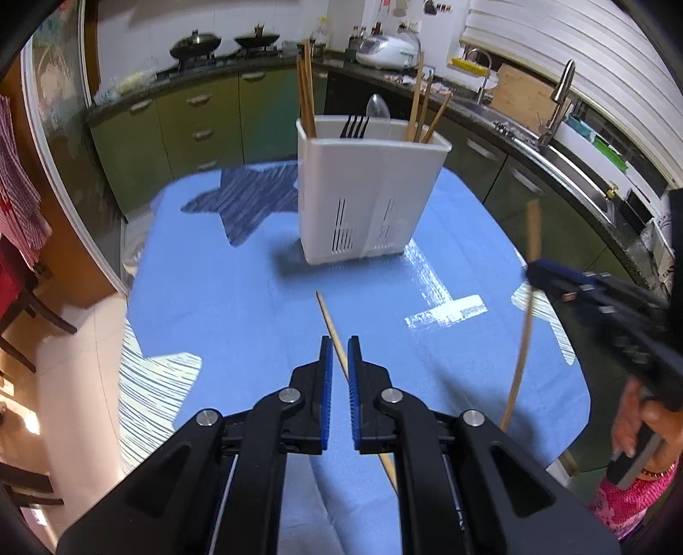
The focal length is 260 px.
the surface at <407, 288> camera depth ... 0.304 m
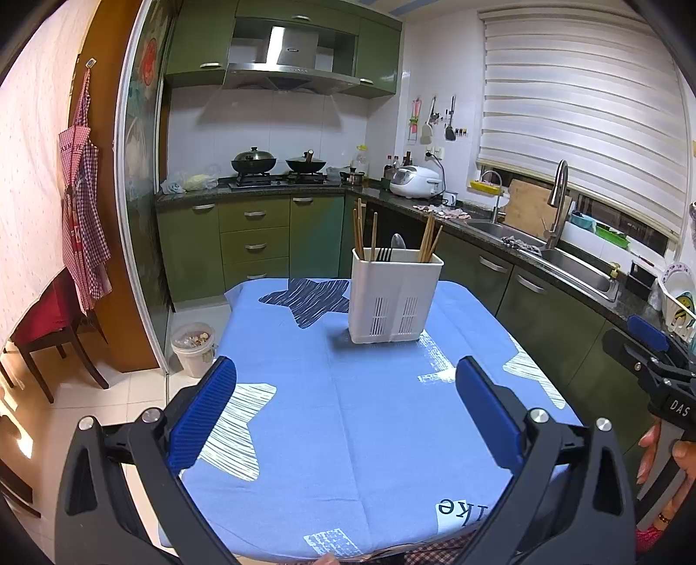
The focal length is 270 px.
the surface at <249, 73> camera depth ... 1.228 m
